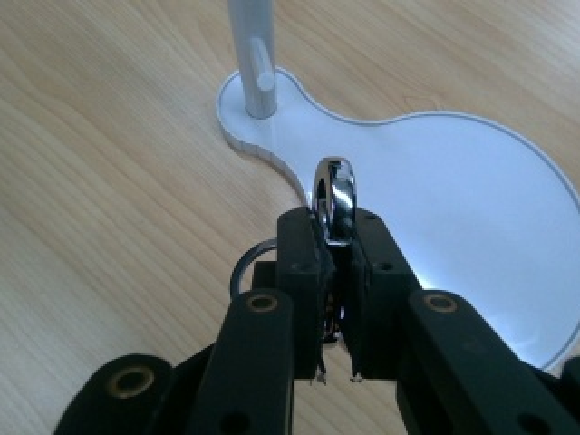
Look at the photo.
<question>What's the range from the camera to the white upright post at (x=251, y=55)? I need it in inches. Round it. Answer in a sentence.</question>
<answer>The depth of the white upright post at (x=251, y=55) is 7 in.</answer>
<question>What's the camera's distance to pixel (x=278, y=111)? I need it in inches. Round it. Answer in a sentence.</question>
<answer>Seen from the camera, pixel (x=278, y=111) lies at a depth of 10 in.</answer>
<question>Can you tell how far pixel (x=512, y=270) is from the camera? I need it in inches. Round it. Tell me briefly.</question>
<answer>Along the camera's viewing axis, pixel (x=512, y=270) is 9 in out.</answer>
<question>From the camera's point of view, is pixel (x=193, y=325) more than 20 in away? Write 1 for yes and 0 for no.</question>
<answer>0</answer>
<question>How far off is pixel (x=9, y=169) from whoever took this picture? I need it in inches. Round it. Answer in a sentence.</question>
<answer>From the look of it, pixel (x=9, y=169) is 10 in from the camera.</answer>
